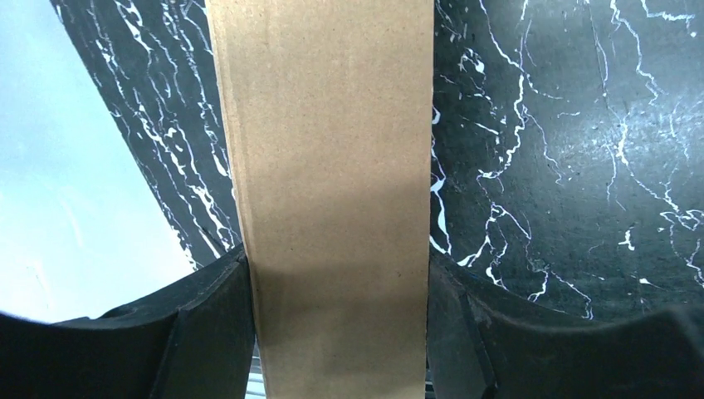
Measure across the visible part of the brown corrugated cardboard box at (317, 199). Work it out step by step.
Physical size ≈ 6.2 cm
Edge pixels: (237, 199), (428, 199)
Size in the image = 428 − 237 = 191 px
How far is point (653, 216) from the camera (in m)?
0.242
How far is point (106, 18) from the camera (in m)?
0.398
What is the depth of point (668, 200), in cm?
23.5
